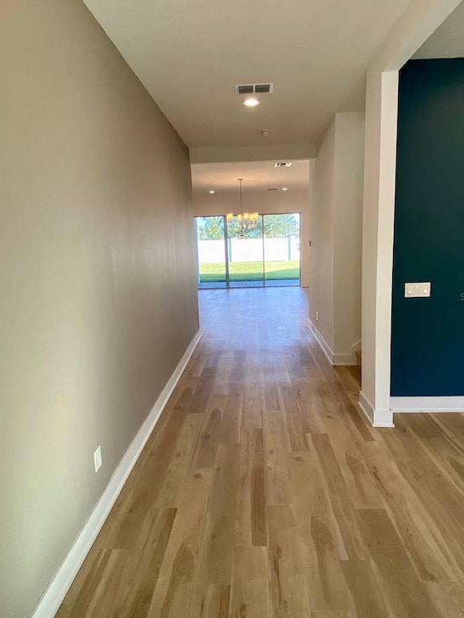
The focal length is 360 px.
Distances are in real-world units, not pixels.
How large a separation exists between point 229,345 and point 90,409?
11.1 ft

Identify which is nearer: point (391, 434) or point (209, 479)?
point (209, 479)

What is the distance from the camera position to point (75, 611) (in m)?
1.48

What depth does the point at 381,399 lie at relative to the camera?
9.19 ft

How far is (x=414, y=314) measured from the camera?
2879mm

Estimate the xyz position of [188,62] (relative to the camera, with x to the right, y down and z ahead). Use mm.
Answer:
(-308, -1748, 2458)

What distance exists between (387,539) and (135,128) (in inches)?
118

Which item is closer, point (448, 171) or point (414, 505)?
point (414, 505)

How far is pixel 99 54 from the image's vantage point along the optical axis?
1.98 metres

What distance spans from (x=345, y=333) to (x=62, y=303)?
3401 millimetres

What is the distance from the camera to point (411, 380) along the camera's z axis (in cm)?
298

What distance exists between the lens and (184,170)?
4614 mm

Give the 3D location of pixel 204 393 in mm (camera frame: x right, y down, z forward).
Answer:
(-277, 836, 3601)

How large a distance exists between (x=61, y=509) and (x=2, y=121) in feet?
5.03

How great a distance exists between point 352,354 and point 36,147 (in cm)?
378

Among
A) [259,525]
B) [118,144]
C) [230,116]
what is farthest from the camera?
[230,116]

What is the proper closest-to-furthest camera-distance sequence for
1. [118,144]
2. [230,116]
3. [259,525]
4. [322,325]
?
[259,525]
[118,144]
[230,116]
[322,325]

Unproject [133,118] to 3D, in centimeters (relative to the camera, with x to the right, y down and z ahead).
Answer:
(-72, -141, 257)

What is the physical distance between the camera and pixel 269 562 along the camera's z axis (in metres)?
1.68

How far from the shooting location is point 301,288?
1038 centimetres

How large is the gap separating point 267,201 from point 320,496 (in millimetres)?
9431

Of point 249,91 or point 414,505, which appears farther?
point 249,91

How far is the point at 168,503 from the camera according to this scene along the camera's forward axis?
2091mm
